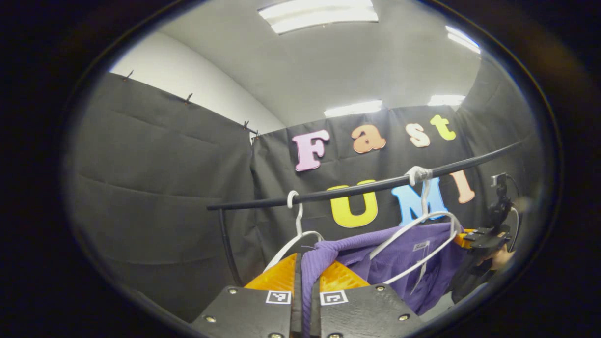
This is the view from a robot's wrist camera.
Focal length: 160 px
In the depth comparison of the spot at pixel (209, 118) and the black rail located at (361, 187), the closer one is the black rail located at (361, 187).
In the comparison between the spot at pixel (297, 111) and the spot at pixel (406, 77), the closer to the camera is the spot at pixel (406, 77).
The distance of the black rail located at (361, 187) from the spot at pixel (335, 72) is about 7.2ft.
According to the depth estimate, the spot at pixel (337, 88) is 6.9ft from the camera.
